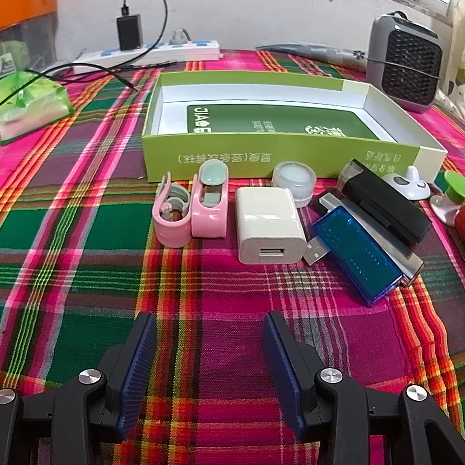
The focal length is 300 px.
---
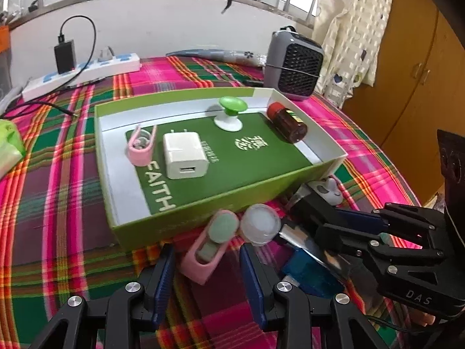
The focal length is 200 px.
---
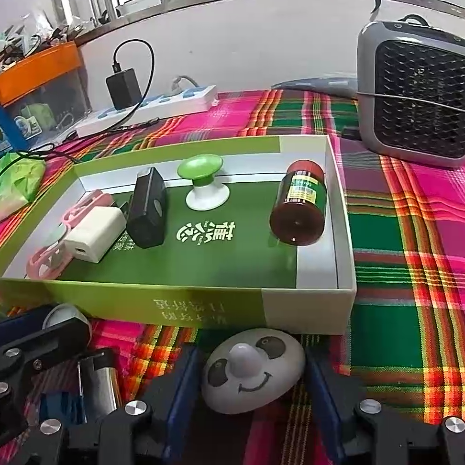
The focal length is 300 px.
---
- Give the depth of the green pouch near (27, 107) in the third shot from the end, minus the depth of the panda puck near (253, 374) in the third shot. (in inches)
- 5.2 in
